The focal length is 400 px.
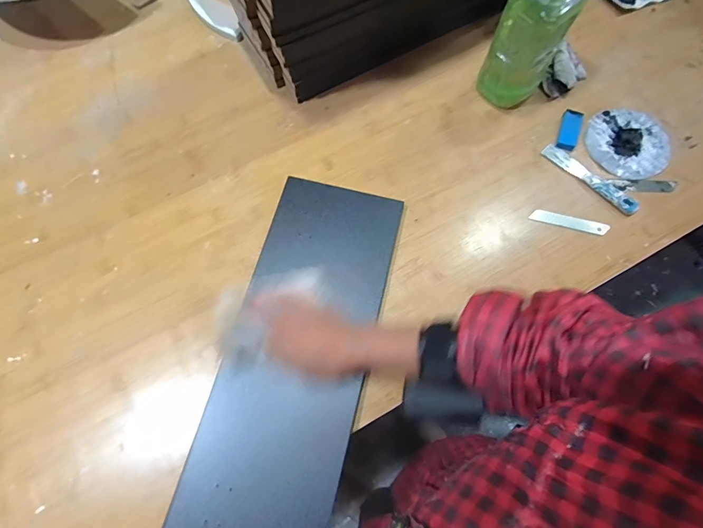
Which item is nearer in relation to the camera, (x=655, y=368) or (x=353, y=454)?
(x=655, y=368)

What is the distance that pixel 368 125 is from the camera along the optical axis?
573mm

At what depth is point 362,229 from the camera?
511 mm

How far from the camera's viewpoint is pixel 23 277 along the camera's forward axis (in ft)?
1.632

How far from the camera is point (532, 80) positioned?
56.8 cm

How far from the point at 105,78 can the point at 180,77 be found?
112mm

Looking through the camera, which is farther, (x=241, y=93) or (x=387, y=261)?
(x=241, y=93)

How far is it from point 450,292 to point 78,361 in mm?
443

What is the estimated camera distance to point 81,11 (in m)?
0.640

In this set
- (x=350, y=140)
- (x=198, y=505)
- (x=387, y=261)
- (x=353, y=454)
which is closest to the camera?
(x=198, y=505)

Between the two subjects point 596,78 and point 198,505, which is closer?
point 198,505

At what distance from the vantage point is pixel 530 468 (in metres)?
0.237

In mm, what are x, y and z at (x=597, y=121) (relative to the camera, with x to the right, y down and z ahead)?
(353, -205, 576)

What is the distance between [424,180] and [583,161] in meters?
0.223

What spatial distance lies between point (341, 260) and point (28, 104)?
52.2 centimetres

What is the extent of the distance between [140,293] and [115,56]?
38.9 centimetres

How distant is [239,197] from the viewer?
535 mm

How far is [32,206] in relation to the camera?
0.532m

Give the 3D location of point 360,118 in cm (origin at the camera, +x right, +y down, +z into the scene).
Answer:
(1.3, -21.1, 57.8)

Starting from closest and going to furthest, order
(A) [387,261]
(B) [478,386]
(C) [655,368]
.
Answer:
(C) [655,368] → (B) [478,386] → (A) [387,261]

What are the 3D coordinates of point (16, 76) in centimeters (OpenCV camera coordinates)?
(-50.4, -28.2, 60.3)

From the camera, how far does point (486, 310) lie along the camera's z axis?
14.04 inches

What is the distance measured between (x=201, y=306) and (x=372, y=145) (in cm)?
31.3
